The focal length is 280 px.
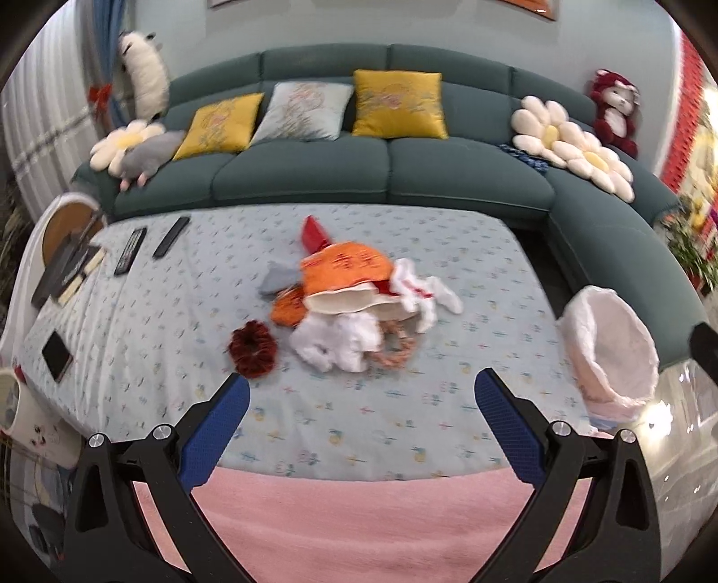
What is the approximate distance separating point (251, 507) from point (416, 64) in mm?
1722

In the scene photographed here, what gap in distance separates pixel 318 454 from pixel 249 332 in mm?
186

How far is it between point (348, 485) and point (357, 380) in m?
0.13

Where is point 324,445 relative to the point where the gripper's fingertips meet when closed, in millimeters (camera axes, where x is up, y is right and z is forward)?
(-139, -40, 146)

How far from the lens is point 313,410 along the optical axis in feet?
1.00

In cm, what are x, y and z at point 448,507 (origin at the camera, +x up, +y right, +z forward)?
(-21.4, 8.7, 20.1)

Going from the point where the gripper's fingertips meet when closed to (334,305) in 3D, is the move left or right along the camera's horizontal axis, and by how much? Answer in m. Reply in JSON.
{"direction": "left", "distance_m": 0.033}

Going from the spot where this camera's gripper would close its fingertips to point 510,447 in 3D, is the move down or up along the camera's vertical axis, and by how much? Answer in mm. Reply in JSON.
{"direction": "down", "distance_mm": 19}

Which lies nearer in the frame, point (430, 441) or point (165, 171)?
point (430, 441)

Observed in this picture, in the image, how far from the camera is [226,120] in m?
1.06

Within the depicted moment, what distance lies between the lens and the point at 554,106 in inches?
40.23

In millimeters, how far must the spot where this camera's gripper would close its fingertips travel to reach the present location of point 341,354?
208

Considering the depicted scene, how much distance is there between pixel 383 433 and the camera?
0.29 m

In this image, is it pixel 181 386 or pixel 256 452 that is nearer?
pixel 256 452

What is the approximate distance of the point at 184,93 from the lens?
1144 mm

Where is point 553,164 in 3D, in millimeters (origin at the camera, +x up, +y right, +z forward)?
(645, 977, 1039)

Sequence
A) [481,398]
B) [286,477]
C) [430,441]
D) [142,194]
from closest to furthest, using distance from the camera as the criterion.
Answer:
[481,398] < [286,477] < [430,441] < [142,194]

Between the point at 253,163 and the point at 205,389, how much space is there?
943 millimetres

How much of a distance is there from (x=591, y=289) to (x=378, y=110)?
1131 millimetres

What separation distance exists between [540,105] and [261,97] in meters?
1.54

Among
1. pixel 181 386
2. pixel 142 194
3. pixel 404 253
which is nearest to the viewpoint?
pixel 181 386

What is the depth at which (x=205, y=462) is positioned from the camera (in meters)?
0.07

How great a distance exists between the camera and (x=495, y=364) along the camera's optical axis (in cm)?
34.2

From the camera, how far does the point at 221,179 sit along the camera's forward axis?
3.089 feet

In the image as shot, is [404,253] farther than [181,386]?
Yes

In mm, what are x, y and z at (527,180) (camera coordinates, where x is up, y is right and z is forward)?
(447, 675, 900)

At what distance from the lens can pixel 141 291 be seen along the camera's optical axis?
1.419ft
